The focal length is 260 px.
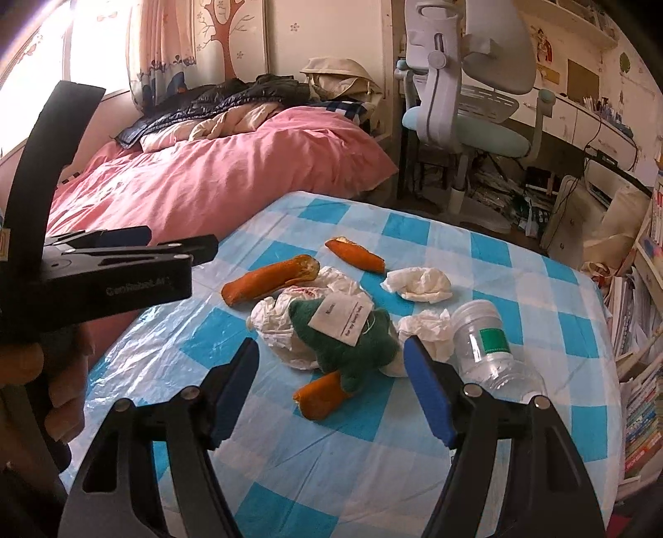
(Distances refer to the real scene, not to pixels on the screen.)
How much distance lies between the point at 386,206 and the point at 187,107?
990 mm

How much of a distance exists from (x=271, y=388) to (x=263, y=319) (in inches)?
2.00

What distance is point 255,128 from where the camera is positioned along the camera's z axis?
65.8cm

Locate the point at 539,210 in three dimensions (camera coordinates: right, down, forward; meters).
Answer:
(1.094, -0.360, 0.974)

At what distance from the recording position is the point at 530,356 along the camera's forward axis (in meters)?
0.165

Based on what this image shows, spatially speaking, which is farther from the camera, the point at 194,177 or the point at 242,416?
the point at 194,177

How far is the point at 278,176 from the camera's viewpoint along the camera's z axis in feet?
1.290

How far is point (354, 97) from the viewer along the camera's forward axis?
32.65 inches

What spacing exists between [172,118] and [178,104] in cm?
33.0

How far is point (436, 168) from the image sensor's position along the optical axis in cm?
122.5

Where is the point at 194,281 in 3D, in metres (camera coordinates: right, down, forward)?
(-0.145, 0.003, 0.244)

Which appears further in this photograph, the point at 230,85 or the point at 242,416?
the point at 230,85

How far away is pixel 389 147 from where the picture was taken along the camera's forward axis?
3.224 ft

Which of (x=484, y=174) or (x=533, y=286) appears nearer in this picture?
(x=533, y=286)

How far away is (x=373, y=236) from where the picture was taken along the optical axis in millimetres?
295

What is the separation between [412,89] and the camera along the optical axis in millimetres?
640

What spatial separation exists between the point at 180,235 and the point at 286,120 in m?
0.550

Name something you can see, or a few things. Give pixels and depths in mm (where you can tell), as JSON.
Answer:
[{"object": "blue-and-white checked tablecloth", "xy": [373, 476], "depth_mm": 118}, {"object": "clear plastic bottle", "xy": [485, 348]}, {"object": "crumpled tissue", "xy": [421, 284], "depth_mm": 220}, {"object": "green plush toy", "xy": [351, 351], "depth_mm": 147}, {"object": "white plastic bag", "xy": [274, 327], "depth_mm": 178}]
